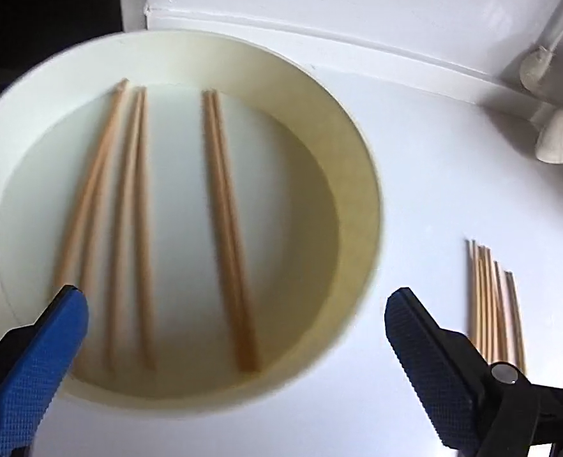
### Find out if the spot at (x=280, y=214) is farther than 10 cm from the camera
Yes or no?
yes

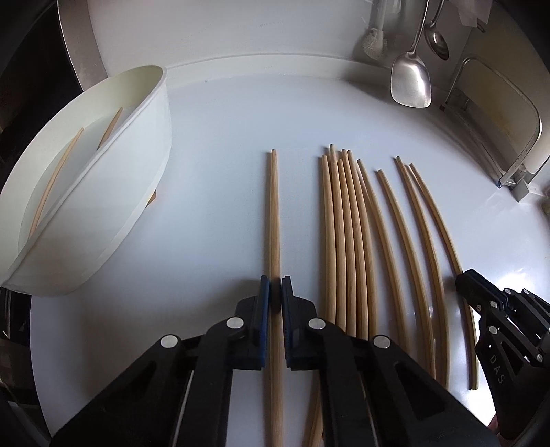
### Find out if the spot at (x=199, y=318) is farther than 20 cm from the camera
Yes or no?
no

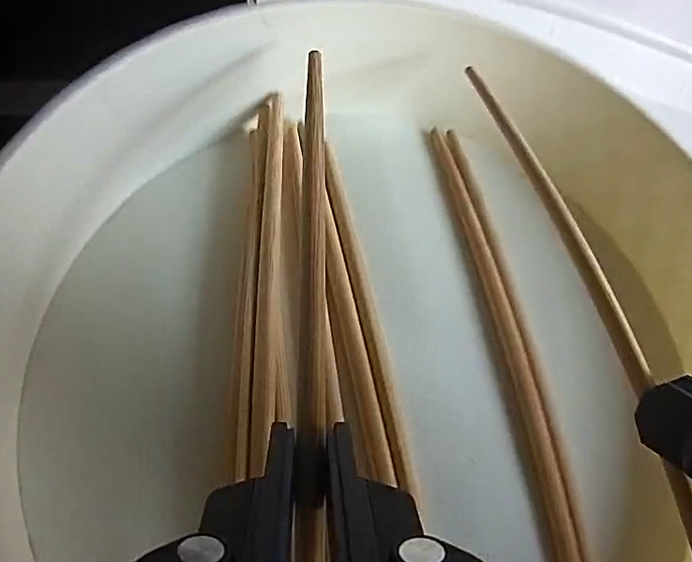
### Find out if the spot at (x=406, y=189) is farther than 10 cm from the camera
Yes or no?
yes

